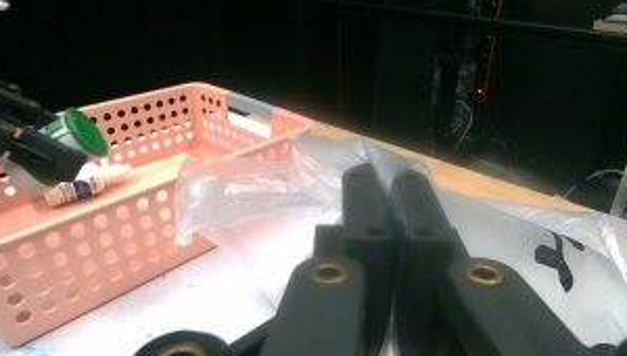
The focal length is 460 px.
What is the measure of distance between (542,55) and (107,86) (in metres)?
1.522

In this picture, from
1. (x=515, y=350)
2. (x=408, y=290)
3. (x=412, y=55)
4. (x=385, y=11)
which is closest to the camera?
(x=515, y=350)

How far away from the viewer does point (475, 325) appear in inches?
2.41

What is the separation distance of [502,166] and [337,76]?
87.1cm

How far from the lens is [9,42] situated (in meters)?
1.057

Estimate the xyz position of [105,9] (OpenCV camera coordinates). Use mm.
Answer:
(-526, -428, 1200)

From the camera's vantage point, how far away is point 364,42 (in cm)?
146.0

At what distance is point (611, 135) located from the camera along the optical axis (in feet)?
4.959

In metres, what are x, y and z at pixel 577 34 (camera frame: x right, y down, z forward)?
(0.556, -0.301, 0.920)

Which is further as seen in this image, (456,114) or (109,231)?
(456,114)

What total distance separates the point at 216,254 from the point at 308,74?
1.241m

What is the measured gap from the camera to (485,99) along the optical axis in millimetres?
1989

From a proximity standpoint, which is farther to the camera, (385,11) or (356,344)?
(385,11)

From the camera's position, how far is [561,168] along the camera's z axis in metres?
1.732

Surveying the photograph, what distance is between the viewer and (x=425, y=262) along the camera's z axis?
0.079 meters

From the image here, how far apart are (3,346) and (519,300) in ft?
1.143

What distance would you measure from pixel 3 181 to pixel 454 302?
19.33 inches

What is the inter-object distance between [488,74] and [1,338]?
1986 millimetres

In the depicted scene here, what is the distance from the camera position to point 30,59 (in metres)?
1.099

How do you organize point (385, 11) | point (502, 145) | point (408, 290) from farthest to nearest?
point (502, 145)
point (385, 11)
point (408, 290)

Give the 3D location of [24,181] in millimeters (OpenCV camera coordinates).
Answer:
(-191, 2, 313)

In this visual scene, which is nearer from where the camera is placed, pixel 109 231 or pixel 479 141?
pixel 109 231

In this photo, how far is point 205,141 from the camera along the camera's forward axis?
1.865 feet
